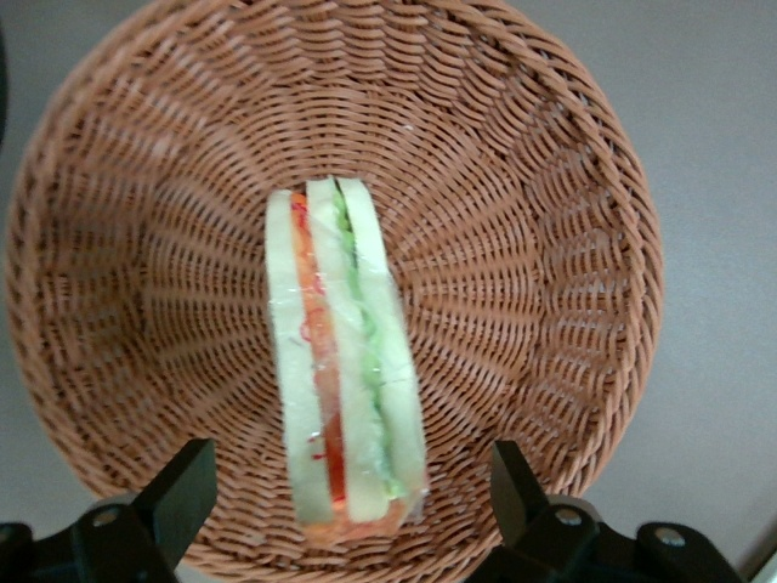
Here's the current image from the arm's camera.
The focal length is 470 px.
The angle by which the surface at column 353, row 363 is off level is 43 deg.
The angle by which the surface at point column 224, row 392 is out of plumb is 88 deg.
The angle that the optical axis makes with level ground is 82 deg.
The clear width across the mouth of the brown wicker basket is 27 cm.
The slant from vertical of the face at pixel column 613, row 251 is 26 deg.
